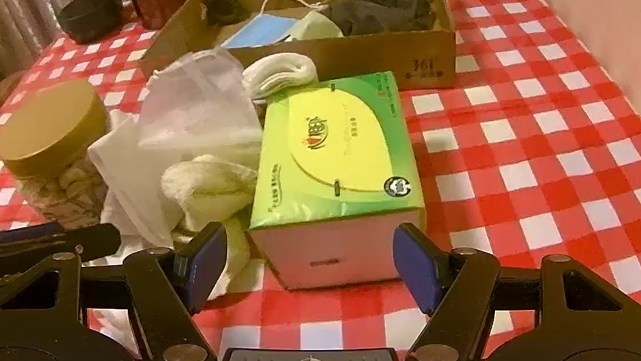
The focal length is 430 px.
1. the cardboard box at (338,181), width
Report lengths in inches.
3.7
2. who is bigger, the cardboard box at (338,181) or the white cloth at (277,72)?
cardboard box
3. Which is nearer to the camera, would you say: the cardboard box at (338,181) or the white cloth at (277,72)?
cardboard box
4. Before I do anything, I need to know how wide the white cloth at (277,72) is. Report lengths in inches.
1.0
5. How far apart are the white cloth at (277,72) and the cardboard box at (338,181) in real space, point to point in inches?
4.3
